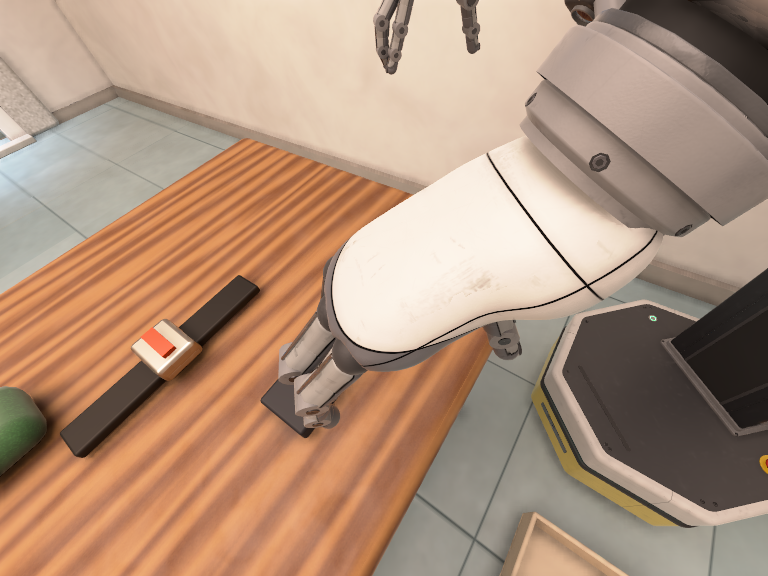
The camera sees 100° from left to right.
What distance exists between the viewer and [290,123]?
6.374 ft

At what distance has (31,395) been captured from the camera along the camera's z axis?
1.315 feet

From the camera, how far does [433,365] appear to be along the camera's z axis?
0.372 m

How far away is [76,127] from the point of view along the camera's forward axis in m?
2.759

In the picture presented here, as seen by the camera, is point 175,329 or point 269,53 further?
point 269,53

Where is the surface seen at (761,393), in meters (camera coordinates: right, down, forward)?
(0.798, 0.223, 0.680)

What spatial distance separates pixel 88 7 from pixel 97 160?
1090 millimetres

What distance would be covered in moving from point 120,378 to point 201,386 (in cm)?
11.3

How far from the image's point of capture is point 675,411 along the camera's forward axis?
789 mm

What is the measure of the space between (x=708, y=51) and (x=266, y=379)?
0.409 m

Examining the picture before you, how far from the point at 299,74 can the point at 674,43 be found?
193.9 cm

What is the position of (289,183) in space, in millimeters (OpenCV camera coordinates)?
(-181, -200, 615)

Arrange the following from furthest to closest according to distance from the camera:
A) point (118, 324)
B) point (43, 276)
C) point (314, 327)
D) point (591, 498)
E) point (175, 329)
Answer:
point (591, 498) > point (43, 276) > point (118, 324) > point (175, 329) > point (314, 327)

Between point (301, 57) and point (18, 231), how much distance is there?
2005mm

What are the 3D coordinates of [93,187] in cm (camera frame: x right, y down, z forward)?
(-194.7, -67.3, 215.5)

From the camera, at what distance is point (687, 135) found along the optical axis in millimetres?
63

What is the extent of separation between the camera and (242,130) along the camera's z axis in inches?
88.51

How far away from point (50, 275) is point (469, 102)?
132.5cm

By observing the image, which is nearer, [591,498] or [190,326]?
[190,326]

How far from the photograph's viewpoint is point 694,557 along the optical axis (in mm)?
818

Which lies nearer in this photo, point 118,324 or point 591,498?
point 118,324

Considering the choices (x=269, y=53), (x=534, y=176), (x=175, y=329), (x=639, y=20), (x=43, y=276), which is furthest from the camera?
(x=269, y=53)

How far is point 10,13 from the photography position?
240.1 cm
